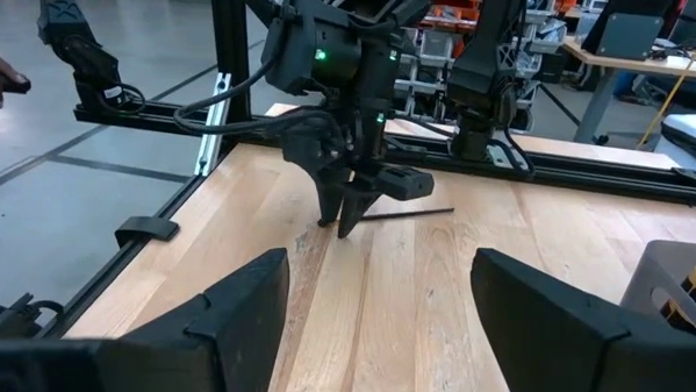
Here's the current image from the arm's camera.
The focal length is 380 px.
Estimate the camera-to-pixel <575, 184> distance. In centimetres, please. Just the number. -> 54.6
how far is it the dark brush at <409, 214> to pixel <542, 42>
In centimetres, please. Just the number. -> 179.8
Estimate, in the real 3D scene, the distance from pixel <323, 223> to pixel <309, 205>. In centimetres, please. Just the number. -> 4.6
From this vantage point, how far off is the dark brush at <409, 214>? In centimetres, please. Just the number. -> 46.8
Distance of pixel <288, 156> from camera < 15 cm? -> no
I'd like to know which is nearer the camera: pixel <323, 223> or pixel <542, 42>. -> pixel <323, 223>
